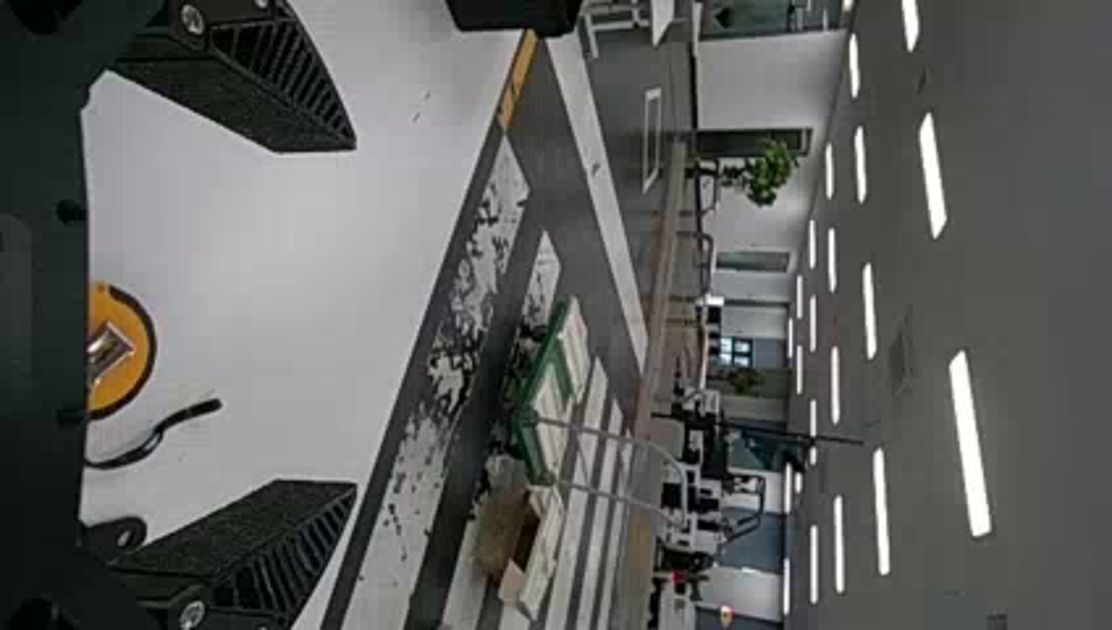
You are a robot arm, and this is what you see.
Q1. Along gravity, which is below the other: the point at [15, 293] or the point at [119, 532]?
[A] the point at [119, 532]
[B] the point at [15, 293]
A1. [A] the point at [119, 532]

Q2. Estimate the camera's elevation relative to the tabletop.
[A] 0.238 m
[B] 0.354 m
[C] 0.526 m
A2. [B] 0.354 m

